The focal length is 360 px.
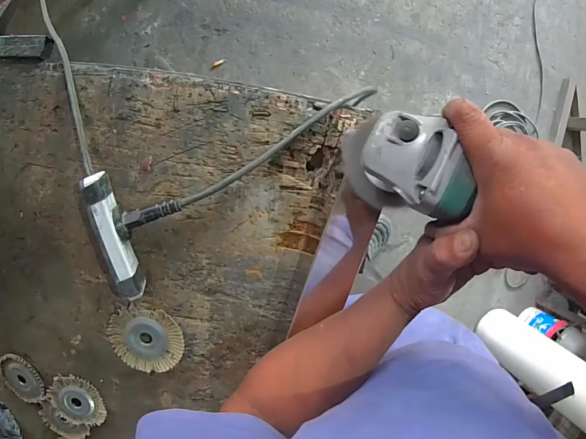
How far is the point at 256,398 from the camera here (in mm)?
305

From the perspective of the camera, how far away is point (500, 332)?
1309 millimetres

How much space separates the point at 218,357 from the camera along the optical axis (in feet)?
1.34

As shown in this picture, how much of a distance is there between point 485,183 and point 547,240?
0.05 m

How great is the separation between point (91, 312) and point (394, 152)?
367mm

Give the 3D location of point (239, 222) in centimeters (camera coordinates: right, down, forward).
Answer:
(-5.6, 0.3, 37.3)

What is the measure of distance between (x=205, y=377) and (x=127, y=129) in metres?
0.30

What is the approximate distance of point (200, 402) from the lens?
42.1 centimetres

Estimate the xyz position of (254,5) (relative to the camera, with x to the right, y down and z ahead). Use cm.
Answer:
(-15.6, -66.7, 99.3)

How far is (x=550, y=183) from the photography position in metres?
0.17

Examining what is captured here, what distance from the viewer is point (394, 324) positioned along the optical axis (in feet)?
1.00

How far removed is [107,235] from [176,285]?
10.1 centimetres

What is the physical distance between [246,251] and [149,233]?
0.353 feet

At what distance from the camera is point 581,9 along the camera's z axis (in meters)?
1.14

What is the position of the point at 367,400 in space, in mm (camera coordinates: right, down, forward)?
(56, 152, 270)

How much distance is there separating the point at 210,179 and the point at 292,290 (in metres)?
0.15

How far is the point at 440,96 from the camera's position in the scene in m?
1.14

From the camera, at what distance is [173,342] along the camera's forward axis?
38.2cm
